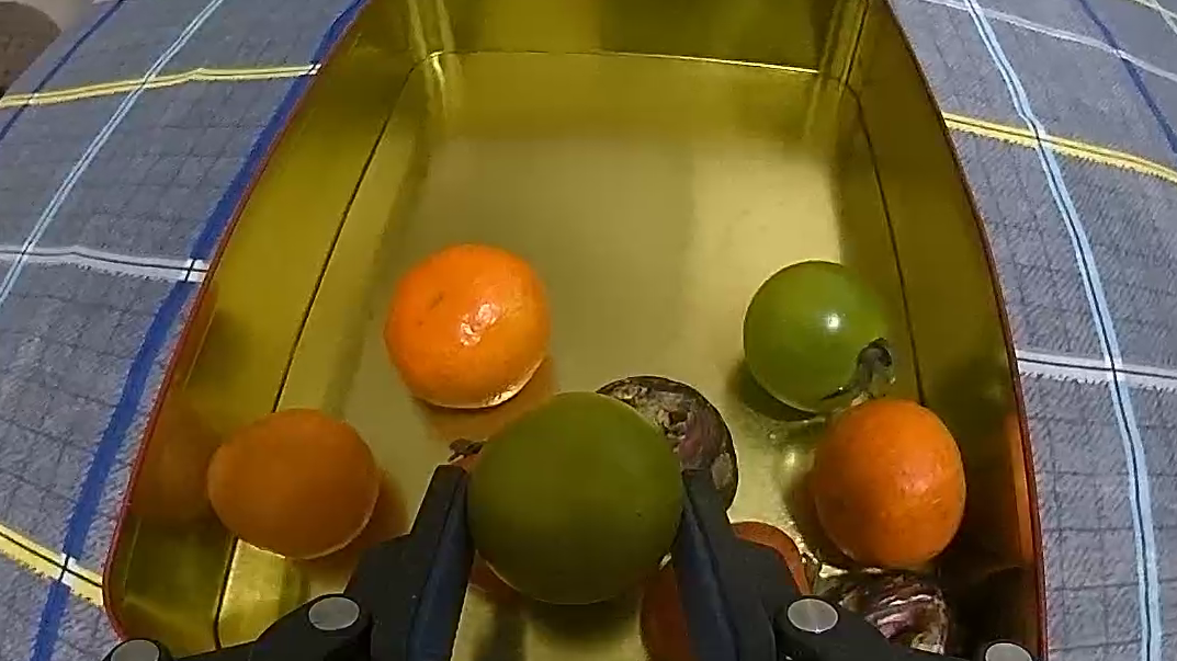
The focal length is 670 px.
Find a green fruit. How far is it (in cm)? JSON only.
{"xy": [573, 498], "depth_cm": 9.8}
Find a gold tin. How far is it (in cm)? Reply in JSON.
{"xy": [918, 95], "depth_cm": 16.9}
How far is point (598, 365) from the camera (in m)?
0.178
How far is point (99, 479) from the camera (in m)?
0.163
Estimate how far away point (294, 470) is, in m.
0.132
